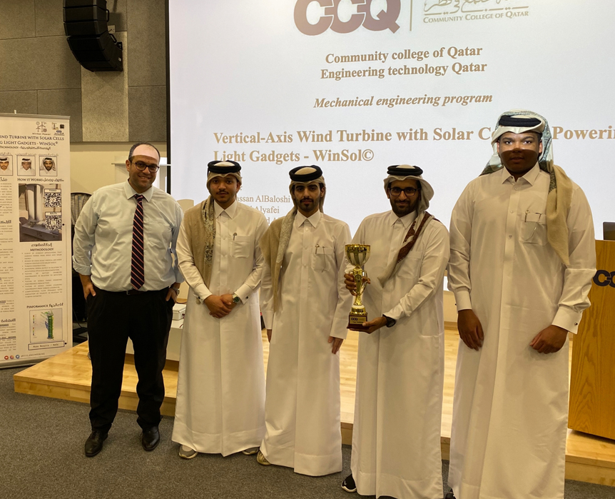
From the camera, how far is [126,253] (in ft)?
9.28

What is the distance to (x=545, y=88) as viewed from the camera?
4.29 metres

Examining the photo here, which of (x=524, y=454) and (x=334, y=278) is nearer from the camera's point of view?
(x=524, y=454)

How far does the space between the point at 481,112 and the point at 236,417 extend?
3296mm

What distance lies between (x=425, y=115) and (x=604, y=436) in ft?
9.47

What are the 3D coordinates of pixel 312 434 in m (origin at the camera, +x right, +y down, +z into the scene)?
(0.02, 0.97, 2.67)

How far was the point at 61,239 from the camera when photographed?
4380mm

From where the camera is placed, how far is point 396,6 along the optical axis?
462 centimetres

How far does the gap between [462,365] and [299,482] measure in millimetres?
1048

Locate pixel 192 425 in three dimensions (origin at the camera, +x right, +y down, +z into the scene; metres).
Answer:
(-0.66, 1.01, 2.89)

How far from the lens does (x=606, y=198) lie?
429cm

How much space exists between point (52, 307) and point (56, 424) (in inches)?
56.7

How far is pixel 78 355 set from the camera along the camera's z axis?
4.21 meters

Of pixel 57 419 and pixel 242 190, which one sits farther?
pixel 242 190

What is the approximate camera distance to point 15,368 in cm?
429

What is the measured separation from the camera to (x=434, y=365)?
2.39m

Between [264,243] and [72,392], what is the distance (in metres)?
1.99

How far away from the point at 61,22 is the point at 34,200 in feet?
10.6

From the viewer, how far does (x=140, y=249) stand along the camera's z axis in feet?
9.36

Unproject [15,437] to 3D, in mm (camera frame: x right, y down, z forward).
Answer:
(-1785, 1150, 3049)

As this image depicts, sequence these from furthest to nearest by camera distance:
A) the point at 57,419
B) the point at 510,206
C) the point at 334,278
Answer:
the point at 57,419, the point at 334,278, the point at 510,206

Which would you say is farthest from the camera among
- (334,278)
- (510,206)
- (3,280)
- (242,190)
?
(242,190)

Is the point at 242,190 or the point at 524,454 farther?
the point at 242,190
